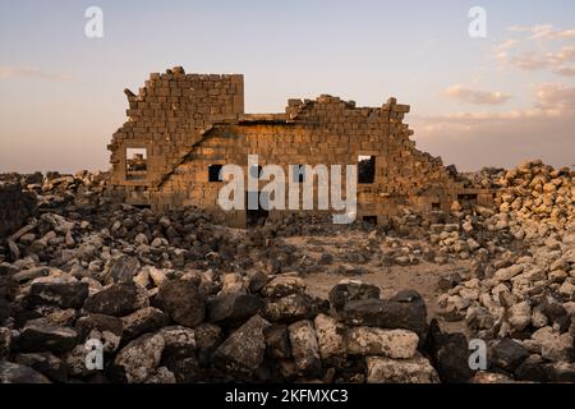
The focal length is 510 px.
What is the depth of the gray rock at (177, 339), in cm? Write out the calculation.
Edges: (159, 332), (195, 333)
Physical size ≈ 35.3 cm
Size in the image = √((195 − 159)² + (333 − 332)²) = 36 px
Depth = focal length × physical size ÷ size in the image = 510 × 35.3 ÷ 36 = 500.1 cm
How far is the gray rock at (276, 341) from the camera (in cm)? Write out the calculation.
Edges: (275, 323), (280, 359)
Physical size ≈ 35.9 cm
Size in the image = √((280 − 275)² + (359 − 323)²) = 36 px
Depth = focal length × physical size ÷ size in the image = 510 × 35.9 ÷ 36 = 508.6 cm
